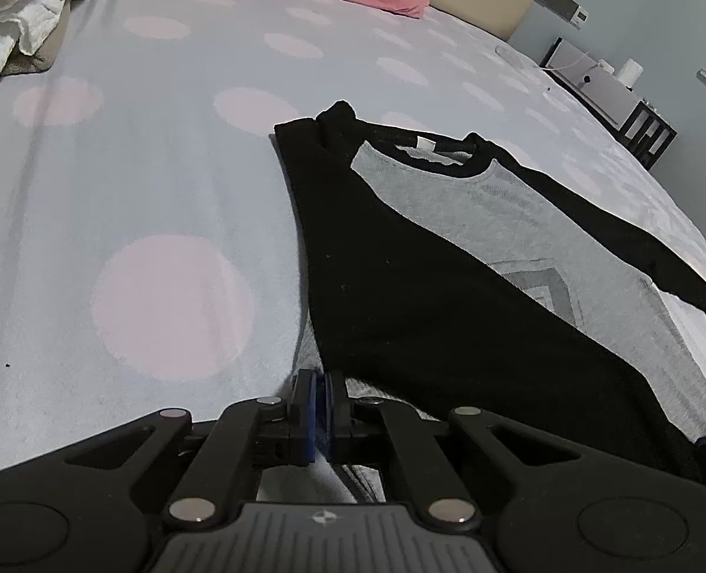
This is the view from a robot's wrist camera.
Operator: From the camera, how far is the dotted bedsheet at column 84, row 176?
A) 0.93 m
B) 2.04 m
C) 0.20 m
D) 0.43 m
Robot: C) 0.20 m
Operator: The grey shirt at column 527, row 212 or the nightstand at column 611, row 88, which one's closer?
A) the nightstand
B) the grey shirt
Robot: B) the grey shirt
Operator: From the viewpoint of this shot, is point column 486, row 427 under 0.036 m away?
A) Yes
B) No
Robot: B) No
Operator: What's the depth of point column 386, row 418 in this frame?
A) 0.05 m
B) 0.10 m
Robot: B) 0.10 m
